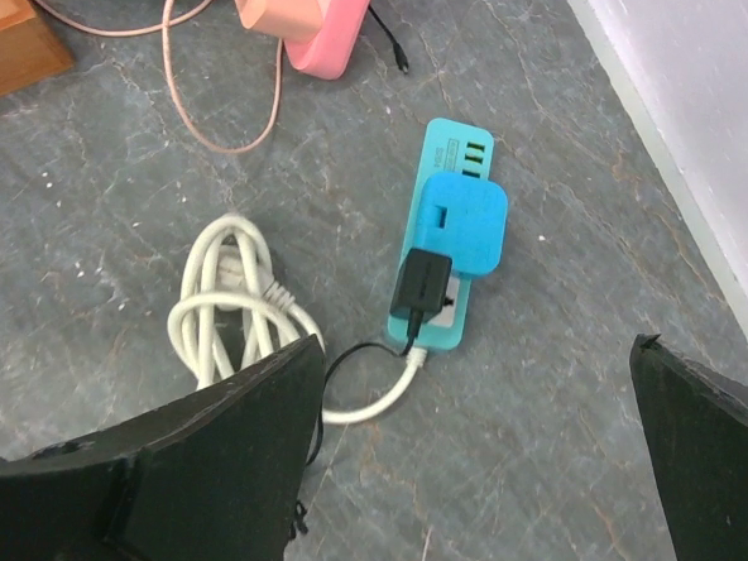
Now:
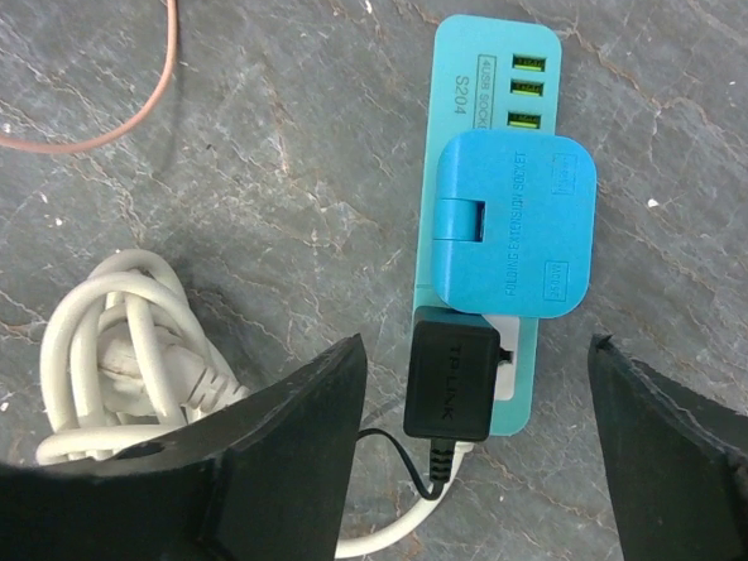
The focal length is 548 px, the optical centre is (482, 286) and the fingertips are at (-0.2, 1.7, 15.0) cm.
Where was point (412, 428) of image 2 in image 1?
[398, 308]
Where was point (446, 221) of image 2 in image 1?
[425, 216]
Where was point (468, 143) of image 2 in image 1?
[440, 178]
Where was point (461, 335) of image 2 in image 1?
[432, 257]
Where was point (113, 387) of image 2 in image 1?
[222, 280]
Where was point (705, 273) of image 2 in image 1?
[571, 282]
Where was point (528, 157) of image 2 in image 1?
[472, 189]
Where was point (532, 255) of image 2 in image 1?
[470, 240]
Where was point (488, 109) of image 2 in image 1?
[452, 166]
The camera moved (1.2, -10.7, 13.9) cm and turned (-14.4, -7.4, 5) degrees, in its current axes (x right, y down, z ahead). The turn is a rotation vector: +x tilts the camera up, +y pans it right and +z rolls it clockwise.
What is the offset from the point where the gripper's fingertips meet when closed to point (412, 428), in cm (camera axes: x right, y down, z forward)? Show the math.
Match in image 1: (398, 308)
Lens distortion: small
Without the rotation = (398, 308) rotated by (14.4, 7.4, -5) degrees = (465, 173)
Shift in y = 173 - 428 = -255 px
Pixels from centre = 173 - 286 = -113 px
Depth = (focal length × move down - pixels from centre × move ahead) / shift = (548 × (-10.7) - (-113) × 13.9) / (-255) = (-5863.6 - (-1570.7)) / (-255) = -4292.9 / (-255) = 16.8 cm
Right of the camera = (x - centre x) × depth / focal length = (412 - 482) × 16.8 / 548 = -2.1 cm
Down from the camera = (y - centre y) × depth / focal length = (428 - 286) × 16.8 / 548 = 4.4 cm
From the fingertips = (right, down, depth) - fingertips = (-2.1, 4.4, 16.8) - (-0.2, 1.7, 15.0) = (-1.9, 2.7, 1.8) cm
Between the fingers? no
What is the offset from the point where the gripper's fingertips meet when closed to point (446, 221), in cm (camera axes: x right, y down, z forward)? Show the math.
Match in image 1: (425, 216)
Lens distortion: small
Without the rotation = (425, 216) rotated by (14.4, 7.4, -5) degrees = (482, 72)
Shift in y = 72 - 221 = -149 px
Pixels from centre = 72 - 286 = -214 px
Depth = (focal length × move down - pixels from centre × move ahead) / shift = (548 × (-10.7) - (-214) × 13.9) / (-149) = (-5863.6 - (-2974.6)) / (-149) = -2889 / (-149) = 19.4 cm
Right of the camera = (x - centre x) × depth / focal length = (446 - 482) × 19.4 / 548 = -1.3 cm
Down from the camera = (y - centre y) × depth / focal length = (221 - 286) × 19.4 / 548 = -2.3 cm
From the fingertips = (right, down, depth) - fingertips = (-1.3, -2.3, 19.4) - (-0.2, 1.7, 15.0) = (-1.1, -4.0, 4.4) cm
Between the fingers? no
